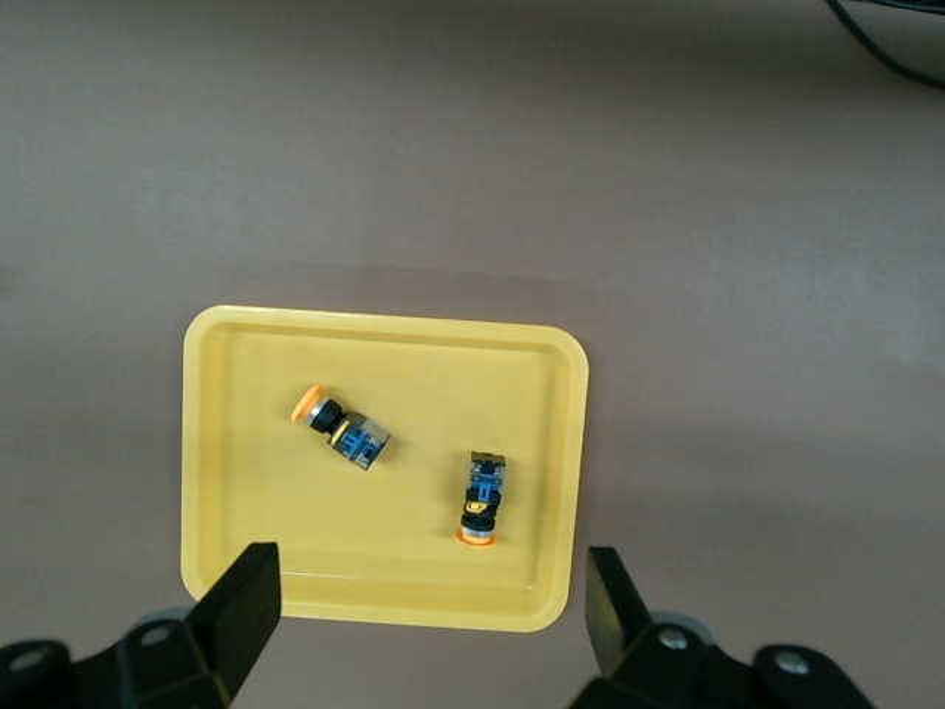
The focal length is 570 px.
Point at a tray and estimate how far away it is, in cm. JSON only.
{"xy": [369, 547], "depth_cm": 50.9}
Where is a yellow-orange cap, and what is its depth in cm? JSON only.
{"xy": [313, 395], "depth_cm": 48.6}
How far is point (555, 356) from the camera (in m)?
0.478
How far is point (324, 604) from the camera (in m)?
0.489
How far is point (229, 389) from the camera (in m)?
0.496
